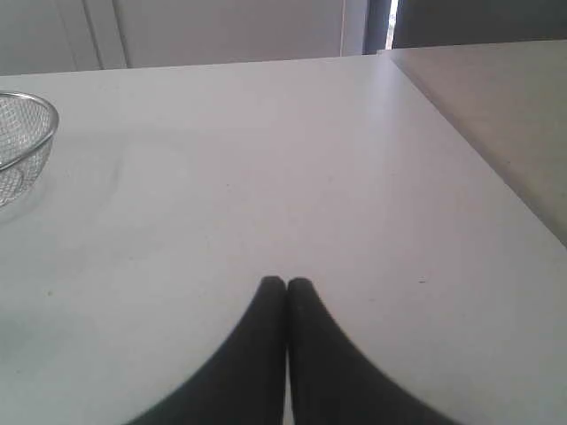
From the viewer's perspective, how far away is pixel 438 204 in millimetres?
392

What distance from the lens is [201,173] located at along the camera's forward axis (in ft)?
1.435

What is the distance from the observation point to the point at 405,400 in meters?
0.062

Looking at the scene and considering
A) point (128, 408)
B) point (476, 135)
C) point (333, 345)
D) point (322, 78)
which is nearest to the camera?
point (333, 345)

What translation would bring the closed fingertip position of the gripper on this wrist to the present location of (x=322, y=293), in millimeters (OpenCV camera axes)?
(27, 39, 194)

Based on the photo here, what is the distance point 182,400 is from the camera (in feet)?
0.205

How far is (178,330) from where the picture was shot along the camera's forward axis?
29.3cm

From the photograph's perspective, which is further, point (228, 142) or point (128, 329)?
point (228, 142)

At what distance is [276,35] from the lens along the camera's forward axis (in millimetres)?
1015

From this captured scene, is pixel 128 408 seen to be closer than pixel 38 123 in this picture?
Yes

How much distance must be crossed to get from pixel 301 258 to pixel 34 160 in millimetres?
236

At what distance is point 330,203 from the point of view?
0.395m

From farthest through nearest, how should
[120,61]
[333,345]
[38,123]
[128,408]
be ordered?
[120,61] → [38,123] → [128,408] → [333,345]

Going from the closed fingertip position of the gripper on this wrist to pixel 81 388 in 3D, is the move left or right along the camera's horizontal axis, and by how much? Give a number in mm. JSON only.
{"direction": "left", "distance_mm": 121}

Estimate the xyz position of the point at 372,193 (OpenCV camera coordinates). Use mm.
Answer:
(84, 0, 406)

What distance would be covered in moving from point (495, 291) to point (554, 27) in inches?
33.14

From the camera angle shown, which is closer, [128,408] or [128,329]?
[128,408]

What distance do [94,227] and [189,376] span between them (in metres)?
0.173

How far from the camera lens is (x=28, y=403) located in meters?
0.255

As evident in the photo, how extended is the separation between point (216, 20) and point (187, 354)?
2.821ft

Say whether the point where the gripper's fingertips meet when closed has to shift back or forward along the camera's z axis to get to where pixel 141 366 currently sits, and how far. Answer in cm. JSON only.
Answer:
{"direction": "forward", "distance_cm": 15.3}

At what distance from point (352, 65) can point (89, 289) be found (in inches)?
19.19

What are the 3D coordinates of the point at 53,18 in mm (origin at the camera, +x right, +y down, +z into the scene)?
(-491, -376, 946)

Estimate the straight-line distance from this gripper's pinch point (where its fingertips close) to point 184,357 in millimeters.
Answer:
183

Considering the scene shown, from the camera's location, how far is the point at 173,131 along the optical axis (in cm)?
50.5

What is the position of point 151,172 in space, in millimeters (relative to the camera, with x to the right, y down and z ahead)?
(-132, -21, 440)

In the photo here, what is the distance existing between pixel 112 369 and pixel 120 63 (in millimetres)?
890
